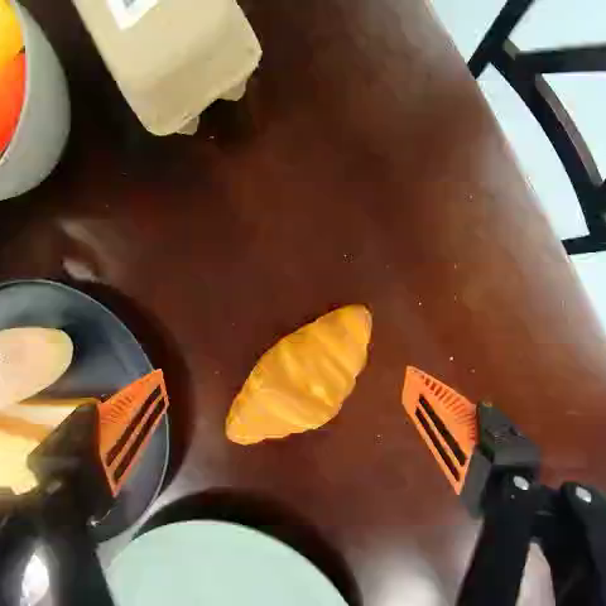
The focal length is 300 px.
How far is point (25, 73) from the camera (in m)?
0.195
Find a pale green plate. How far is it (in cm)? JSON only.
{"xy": [201, 562], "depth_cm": 26.4}
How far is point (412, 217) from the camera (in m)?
0.218
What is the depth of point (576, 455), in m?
0.214
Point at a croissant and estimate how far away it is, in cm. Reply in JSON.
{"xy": [299, 384], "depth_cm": 19.8}
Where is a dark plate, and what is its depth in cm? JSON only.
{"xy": [111, 359], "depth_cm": 26.2}
